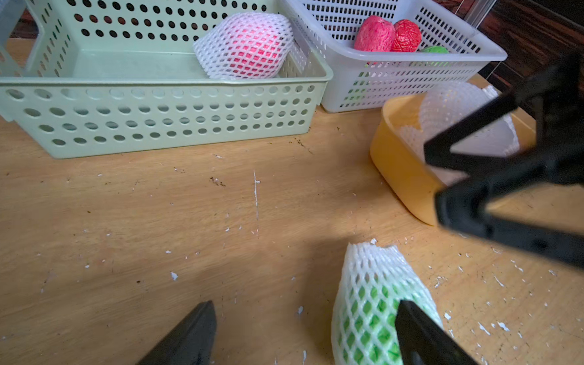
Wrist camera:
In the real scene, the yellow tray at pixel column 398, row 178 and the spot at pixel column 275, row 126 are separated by 6.3in, point to point.
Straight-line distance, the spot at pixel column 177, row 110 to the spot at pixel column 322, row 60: 6.6in.
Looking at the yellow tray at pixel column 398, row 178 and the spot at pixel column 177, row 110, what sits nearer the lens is the spot at pixel column 177, row 110.
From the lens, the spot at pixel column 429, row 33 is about 17.7in away.
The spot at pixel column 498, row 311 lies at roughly 8.6in from the camera.
